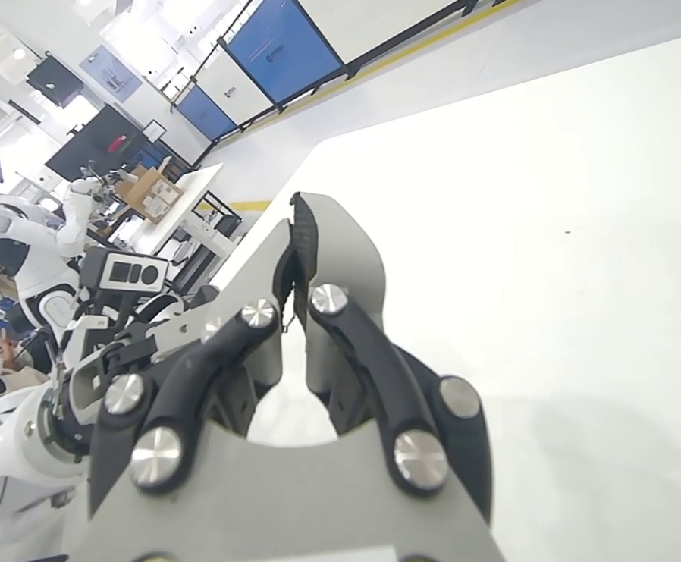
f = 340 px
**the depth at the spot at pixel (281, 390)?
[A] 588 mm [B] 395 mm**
B

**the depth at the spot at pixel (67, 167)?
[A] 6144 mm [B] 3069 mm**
B

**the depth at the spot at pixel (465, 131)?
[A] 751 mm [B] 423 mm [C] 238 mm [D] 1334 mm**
B

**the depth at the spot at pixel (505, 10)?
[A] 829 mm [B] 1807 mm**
B

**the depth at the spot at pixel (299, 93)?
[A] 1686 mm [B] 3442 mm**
B

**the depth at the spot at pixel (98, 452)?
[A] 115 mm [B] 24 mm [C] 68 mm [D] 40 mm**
C

